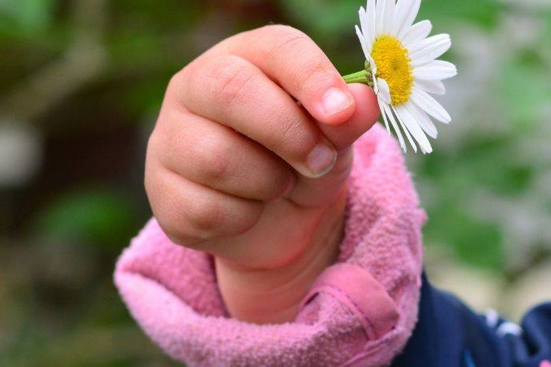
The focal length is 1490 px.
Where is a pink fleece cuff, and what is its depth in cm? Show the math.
Position in the image: (327, 315)
Endpoints: (158, 344), (421, 250)
Apparent span = √((421 - 158)² + (344 - 250)²) = 279 px
Physical span ≈ 9.1 cm
Distance = focal length · physical span / apparent span = 1490 · 9.1 / 279 = 48.6 cm
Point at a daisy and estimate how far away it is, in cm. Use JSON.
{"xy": [403, 63], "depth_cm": 38.3}
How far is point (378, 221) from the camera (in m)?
0.486
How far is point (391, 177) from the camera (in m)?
0.495
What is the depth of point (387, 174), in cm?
49.5
